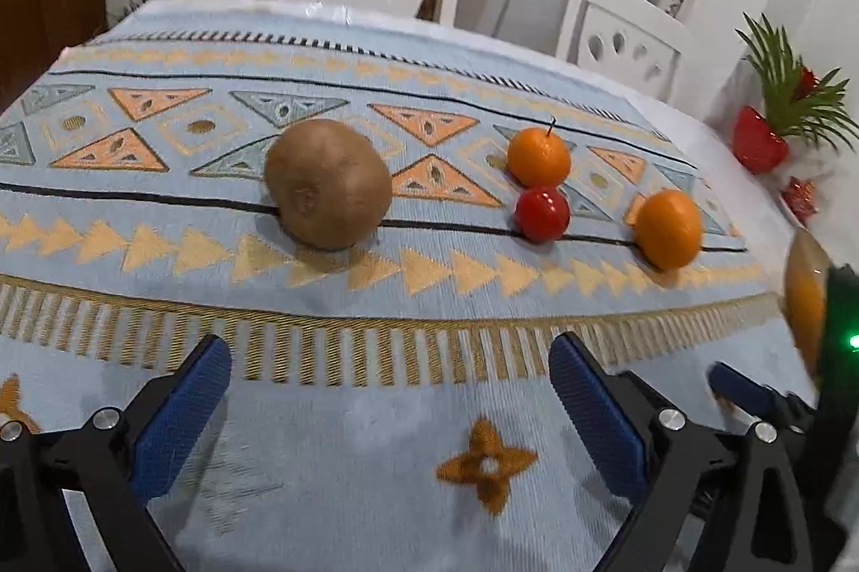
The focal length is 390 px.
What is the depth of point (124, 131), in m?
0.20
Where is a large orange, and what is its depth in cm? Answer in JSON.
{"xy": [667, 226], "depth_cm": 21.7}
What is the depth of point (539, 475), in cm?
13.3
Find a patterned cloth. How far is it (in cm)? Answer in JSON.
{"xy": [109, 226], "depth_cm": 16.0}
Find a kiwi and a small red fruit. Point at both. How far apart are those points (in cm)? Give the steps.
Kiwi: pixel (328, 180), depth ≈ 16.0 cm
Small red fruit: pixel (544, 212), depth ≈ 21.0 cm
Offset in the image plane ≈ 11.3 cm
Depth offset = 21.0 - 16.0 = 5.0 cm
Total distance = sqrt(offset in the image plane^2 + depth offset^2) = sqrt(11.3^2 + 5.0^2) = 12.4 cm
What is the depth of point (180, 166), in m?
0.20
